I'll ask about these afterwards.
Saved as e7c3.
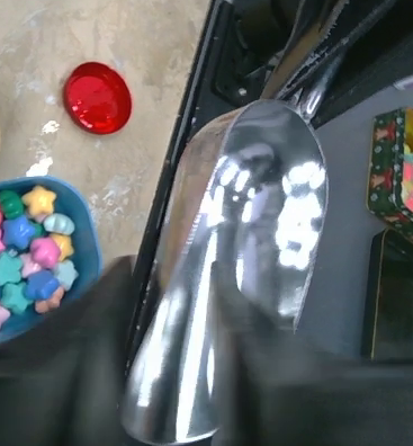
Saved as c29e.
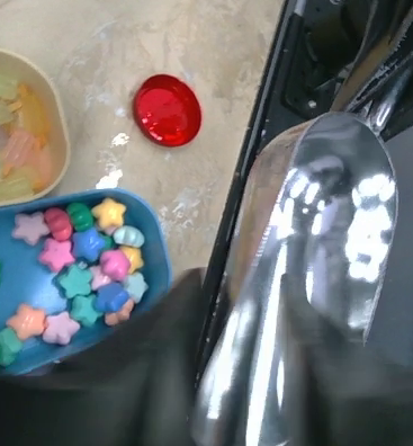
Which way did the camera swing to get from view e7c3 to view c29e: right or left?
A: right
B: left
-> B
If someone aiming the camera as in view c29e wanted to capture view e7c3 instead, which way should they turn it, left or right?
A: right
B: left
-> A
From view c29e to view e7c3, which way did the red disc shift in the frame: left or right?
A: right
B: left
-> B
